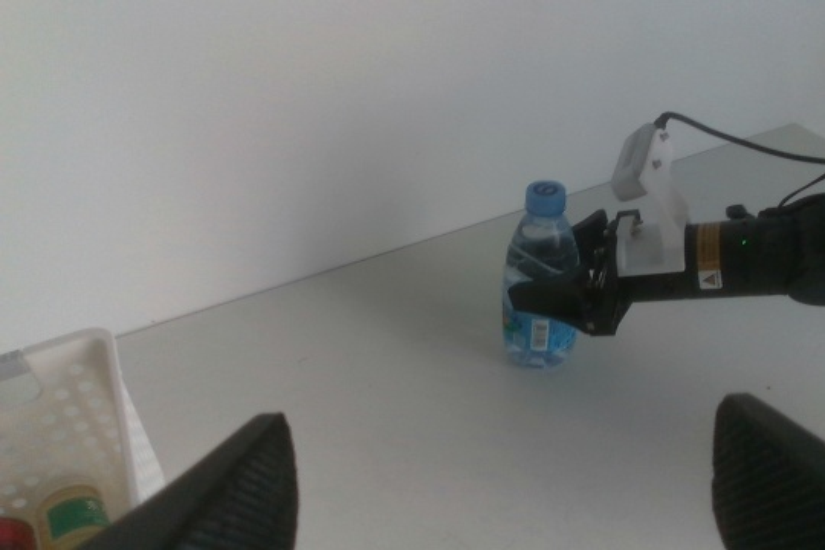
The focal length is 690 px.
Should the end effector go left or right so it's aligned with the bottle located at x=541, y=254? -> right
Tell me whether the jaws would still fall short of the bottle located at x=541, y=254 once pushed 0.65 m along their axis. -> no
